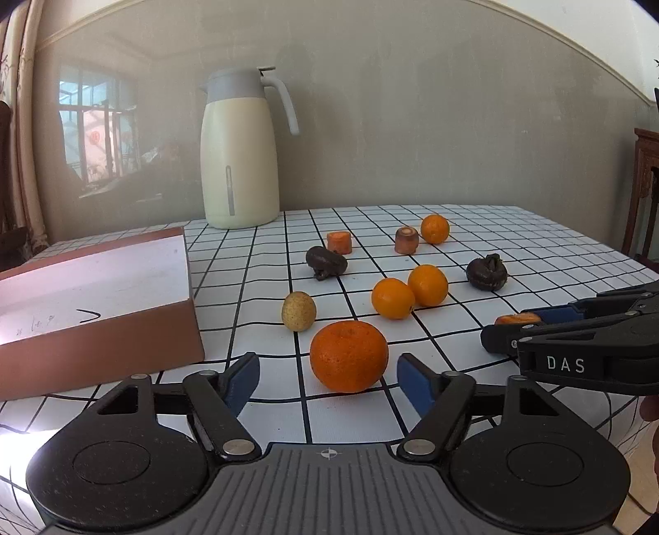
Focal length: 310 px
Tell me the distance from the viewpoint to the spot at pixel (252, 220).
1. 308 mm
2. 477 mm
Answer: 2.
How far would I have to move to get from the spot at pixel (252, 220) to the spot at pixel (434, 227) in a straight line?
1. 184 mm
2. 80 mm
3. 121 mm
4. 280 mm
Answer: 4.
How distant is the spot at pixel (297, 139) from the spot at pixel (384, 287)?
1. 701 mm
2. 1095 mm
3. 449 mm
Answer: 3.
